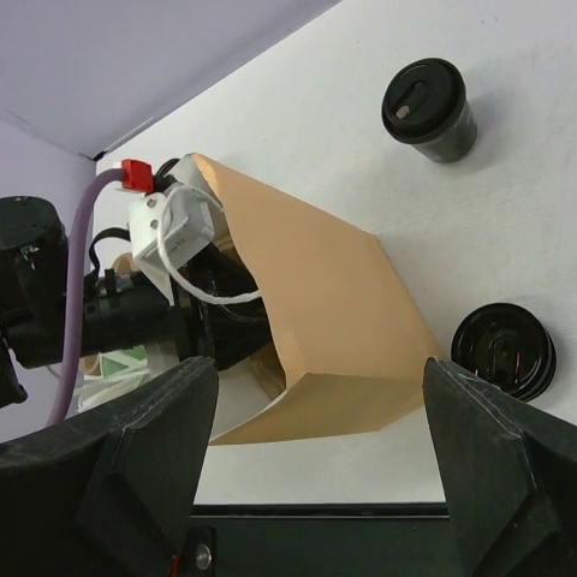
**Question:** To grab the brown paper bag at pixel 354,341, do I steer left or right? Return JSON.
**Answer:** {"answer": "right"}

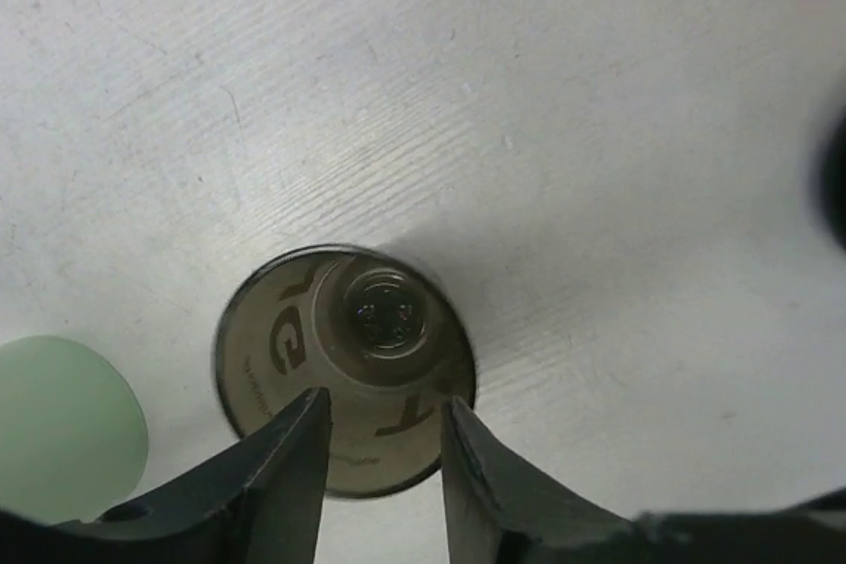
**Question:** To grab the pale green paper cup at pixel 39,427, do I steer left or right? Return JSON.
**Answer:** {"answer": "left"}

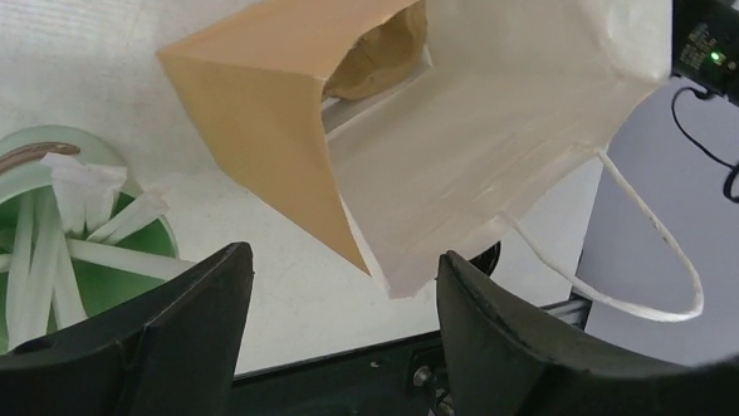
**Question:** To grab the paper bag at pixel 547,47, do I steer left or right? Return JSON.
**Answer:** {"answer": "right"}

